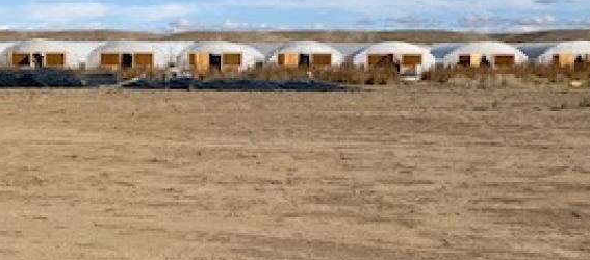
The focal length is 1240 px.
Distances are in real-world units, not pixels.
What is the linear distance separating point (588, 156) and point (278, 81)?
20426 millimetres

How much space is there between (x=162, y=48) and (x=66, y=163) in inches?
2156

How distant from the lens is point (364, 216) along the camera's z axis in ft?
35.3

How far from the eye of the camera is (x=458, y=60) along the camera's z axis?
221 feet

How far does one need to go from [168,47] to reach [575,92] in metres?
39.1

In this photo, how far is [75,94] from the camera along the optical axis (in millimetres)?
33134

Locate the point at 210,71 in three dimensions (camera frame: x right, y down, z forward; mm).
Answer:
(-3474, -2421, 51078)

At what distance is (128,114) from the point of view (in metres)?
24.4

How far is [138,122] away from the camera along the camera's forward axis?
2230cm

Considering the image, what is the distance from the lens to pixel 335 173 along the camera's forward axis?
14.1 m

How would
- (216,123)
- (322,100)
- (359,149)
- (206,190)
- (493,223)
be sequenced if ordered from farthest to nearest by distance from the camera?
(322,100)
(216,123)
(359,149)
(206,190)
(493,223)

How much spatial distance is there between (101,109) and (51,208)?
14988mm

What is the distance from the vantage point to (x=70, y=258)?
8.64 meters

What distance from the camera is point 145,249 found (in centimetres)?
905

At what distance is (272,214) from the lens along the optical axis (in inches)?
428

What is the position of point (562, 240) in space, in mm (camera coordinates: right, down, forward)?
(2015, 833, 9496)

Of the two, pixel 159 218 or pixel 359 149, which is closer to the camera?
pixel 159 218

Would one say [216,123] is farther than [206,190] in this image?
Yes

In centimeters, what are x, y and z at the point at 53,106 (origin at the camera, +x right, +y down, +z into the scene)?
(-530, -51, 2715)

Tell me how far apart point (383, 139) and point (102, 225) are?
28.8ft

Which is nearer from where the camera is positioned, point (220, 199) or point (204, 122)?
point (220, 199)

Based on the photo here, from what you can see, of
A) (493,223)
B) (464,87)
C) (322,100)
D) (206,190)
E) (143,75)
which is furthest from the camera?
(143,75)

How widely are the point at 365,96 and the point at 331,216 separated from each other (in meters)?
20.9
